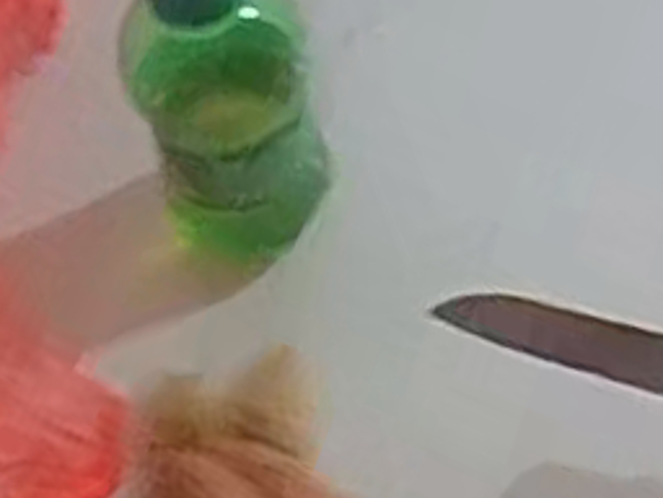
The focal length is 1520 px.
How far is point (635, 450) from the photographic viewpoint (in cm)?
53.6

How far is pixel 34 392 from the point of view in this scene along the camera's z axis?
528 mm

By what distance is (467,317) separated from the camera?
0.491 metres

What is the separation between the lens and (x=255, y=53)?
505 millimetres

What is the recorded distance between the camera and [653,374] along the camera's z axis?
18.68 inches

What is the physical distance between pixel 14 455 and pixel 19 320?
4.8 centimetres

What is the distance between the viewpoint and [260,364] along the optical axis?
1.790 feet

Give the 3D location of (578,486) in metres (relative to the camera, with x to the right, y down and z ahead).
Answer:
(0.085, 0.081, 0.527)

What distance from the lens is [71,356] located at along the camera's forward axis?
0.540m

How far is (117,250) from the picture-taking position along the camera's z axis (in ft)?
2.081

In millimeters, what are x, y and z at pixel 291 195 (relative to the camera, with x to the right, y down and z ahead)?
(-15, -19, 552)

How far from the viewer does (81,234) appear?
2.072ft

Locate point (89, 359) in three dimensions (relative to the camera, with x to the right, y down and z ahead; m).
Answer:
(-0.085, 0.038, 0.540)
